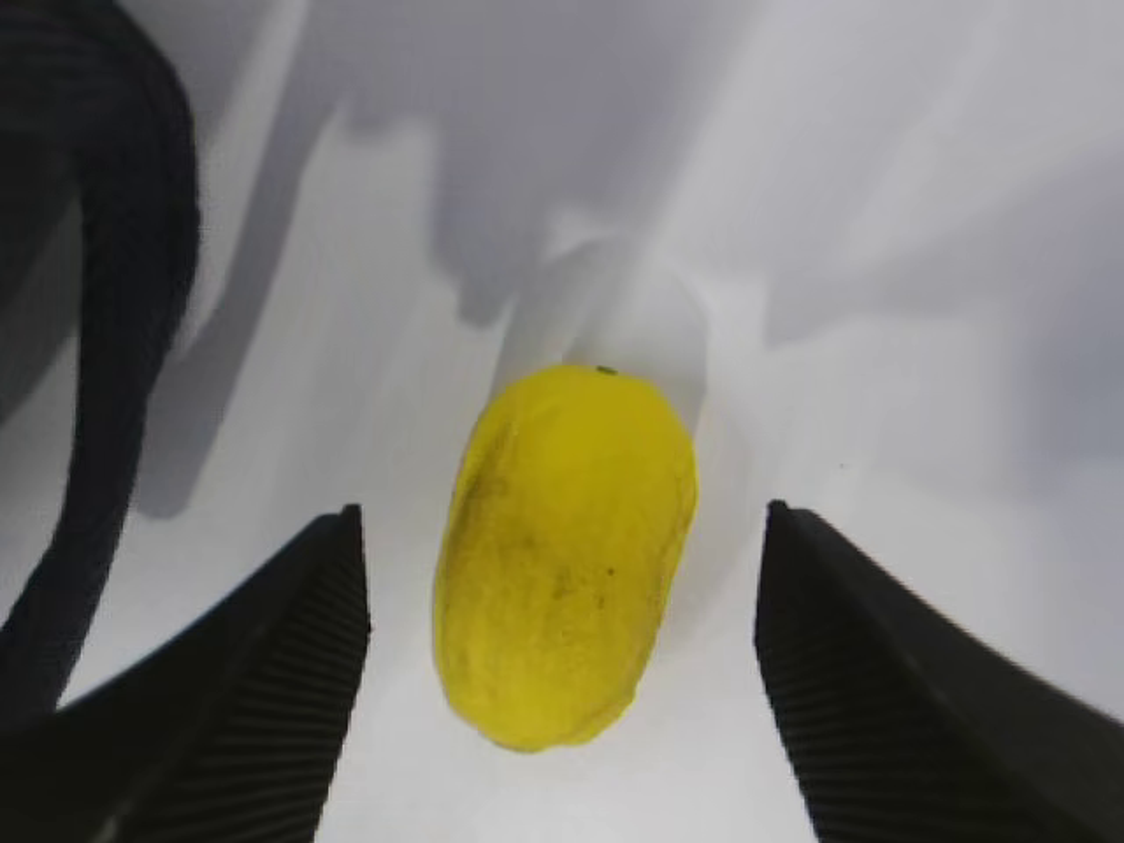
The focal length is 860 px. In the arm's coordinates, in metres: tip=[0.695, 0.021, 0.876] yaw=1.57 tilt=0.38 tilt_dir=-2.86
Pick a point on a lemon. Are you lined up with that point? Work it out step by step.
Lemon: pixel (566, 555)
Going straight down, the gripper lands at: (568, 539)
Gap right in the picture ≈ 0.000 m
Gap up in the picture ≈ -0.003 m
Picture right, in the arm's axes = (cos(yaw), sin(yaw)) = (cos(1.57), sin(1.57)) = (0.001, 1.000)
Picture up, in the arm's axes = (-sin(yaw), cos(yaw)) = (-1.000, 0.001)
Move = gap right × picture right + gap up × picture up = 0.000 × (0.001, 1.000) + (-0.003) × (-1.000, 0.001) = (0.003, 0.000) m
Target = tip + move = (0.695, 0.021) + (0.003, 0.000) = (0.698, 0.021) m
Length of the move = √(0.003² + 0.000²) = 0.003 m
Lined up (within 0.02 m)? 0.003 < 0.02, so yes
